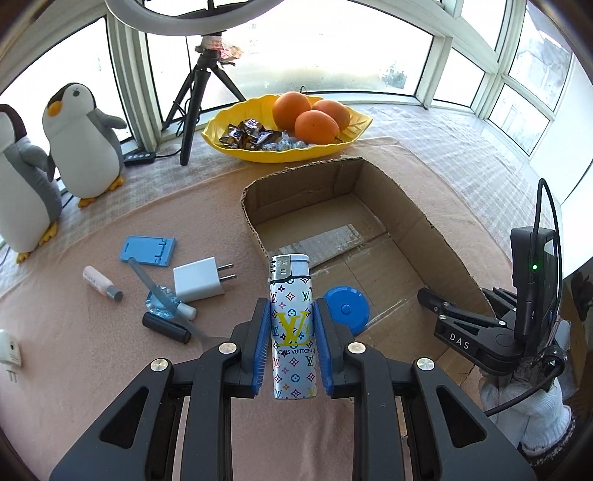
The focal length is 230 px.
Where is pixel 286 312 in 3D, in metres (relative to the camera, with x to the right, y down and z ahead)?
(-0.003, 0.033, 0.109)

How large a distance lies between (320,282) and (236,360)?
0.530 feet

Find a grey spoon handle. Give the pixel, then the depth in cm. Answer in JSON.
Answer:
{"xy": [148, 278], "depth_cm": 21.8}

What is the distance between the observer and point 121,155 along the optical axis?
0.938ft

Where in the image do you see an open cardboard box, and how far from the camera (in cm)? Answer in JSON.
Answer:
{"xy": [415, 218], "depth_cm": 22.6}

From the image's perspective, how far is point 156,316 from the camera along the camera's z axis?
18.5cm

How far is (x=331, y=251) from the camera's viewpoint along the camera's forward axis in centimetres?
24.7

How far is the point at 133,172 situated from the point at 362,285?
1.322 feet

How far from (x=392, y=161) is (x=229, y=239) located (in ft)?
1.04

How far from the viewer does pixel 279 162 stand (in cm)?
33.5

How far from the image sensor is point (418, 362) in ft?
0.21

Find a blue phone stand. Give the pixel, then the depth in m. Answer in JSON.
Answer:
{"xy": [148, 252], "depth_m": 0.231}

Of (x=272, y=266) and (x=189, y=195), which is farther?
(x=189, y=195)

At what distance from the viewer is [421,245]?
229 millimetres

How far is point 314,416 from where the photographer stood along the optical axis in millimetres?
160

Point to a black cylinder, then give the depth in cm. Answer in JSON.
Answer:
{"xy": [167, 328], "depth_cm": 17.8}

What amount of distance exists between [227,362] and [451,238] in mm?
343

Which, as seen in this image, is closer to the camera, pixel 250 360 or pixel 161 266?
pixel 250 360

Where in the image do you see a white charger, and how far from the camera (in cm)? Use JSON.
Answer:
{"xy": [200, 279], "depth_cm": 20.2}

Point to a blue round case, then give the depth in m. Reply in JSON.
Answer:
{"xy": [347, 309], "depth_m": 0.201}

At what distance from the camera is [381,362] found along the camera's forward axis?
0.07 m

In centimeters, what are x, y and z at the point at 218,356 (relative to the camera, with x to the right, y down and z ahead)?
(-2.7, 4.0, 7.2)

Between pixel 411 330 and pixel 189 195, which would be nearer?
pixel 411 330
